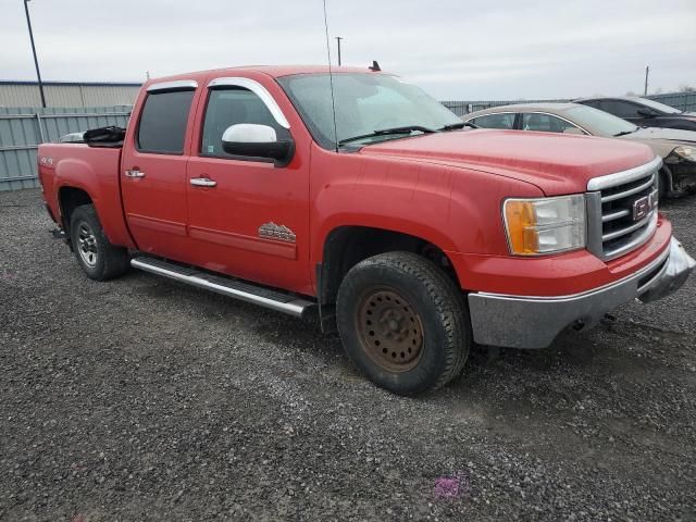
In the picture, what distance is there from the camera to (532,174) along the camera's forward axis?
2.75 metres

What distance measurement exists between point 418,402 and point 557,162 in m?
1.47

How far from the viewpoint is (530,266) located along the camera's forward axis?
265 centimetres

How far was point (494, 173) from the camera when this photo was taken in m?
2.74

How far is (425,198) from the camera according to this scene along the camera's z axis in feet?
9.42

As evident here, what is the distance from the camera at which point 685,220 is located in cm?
740

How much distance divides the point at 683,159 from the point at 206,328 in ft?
22.1

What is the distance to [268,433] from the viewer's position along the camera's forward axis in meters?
2.98

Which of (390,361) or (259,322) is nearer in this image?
(390,361)

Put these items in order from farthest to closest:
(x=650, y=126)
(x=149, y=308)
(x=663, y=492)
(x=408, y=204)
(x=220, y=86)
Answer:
(x=650, y=126) → (x=149, y=308) → (x=220, y=86) → (x=408, y=204) → (x=663, y=492)

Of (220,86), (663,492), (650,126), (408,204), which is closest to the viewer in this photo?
(663,492)

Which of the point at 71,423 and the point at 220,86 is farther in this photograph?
the point at 220,86

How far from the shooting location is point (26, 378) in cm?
372

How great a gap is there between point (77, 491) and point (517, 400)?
2.25 meters

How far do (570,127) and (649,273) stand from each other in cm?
529

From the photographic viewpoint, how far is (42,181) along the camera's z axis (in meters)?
6.23

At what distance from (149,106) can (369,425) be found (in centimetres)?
331

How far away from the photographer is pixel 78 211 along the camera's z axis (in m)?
5.78

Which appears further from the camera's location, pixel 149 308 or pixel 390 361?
pixel 149 308

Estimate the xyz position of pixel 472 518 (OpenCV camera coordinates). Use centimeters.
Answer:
(50, 104, 233)

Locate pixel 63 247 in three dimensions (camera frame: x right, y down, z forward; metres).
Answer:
(-3.84, -0.18, 7.77)

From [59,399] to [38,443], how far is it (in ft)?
1.58

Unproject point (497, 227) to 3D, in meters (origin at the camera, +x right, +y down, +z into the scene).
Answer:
(0.70, -0.15, 2.68)
